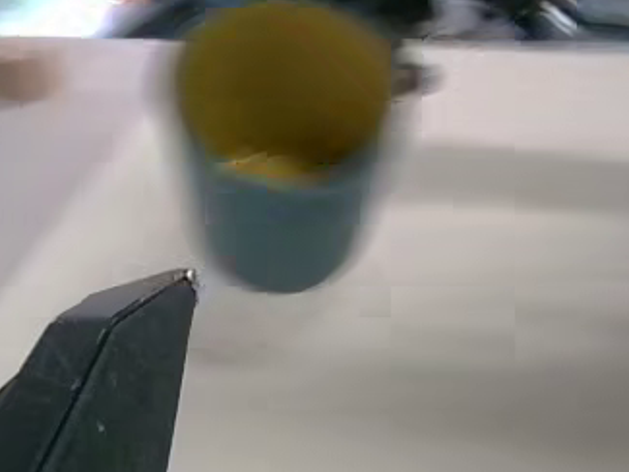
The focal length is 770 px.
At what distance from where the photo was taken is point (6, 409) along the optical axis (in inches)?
2.73

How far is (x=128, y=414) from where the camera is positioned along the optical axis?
0.08 metres

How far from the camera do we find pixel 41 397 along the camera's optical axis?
70 mm

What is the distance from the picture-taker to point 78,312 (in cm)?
8.3

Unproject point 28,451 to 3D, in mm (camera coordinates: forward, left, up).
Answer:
(65, 23, -18)

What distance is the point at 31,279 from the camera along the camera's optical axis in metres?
0.44

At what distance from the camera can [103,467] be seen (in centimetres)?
7.2

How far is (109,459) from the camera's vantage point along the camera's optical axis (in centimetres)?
7.4

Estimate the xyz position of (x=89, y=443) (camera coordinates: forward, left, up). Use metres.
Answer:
(0.070, 0.020, -0.019)

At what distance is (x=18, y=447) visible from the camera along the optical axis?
2.57 inches

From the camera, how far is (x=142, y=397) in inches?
3.29
